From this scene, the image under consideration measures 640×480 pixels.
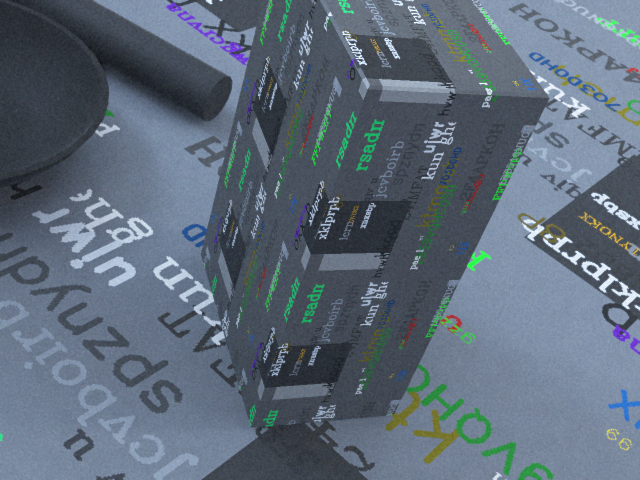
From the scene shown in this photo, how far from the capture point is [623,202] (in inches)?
21.07

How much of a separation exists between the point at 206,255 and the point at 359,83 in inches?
6.39

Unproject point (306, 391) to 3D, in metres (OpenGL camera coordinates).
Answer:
(-0.005, -0.054, -0.354)

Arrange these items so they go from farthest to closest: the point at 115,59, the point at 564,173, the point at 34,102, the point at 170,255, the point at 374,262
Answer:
the point at 564,173 → the point at 115,59 → the point at 34,102 → the point at 170,255 → the point at 374,262

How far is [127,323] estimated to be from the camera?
382mm

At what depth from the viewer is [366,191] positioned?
291 mm

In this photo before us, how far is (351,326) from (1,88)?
227mm

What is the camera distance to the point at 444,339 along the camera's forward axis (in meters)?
0.421

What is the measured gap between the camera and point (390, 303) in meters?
0.332

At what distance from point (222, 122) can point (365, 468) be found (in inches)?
8.12

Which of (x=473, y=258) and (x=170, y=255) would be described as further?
(x=473, y=258)

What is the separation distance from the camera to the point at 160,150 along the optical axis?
466 millimetres

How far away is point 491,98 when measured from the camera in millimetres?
279

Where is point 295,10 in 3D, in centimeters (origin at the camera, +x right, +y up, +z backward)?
(-0.8, 7.2, -31.2)

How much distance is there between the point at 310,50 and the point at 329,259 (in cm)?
6.4

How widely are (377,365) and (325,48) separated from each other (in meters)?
0.122

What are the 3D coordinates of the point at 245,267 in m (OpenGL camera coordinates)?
(-0.027, -0.010, -0.363)

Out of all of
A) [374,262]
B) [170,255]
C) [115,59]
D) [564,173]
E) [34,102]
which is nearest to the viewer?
[374,262]

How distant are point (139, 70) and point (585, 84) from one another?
0.292 metres

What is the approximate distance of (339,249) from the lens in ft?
1.002

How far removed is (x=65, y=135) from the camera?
0.433 meters

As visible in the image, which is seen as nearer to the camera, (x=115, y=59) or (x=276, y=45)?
(x=276, y=45)
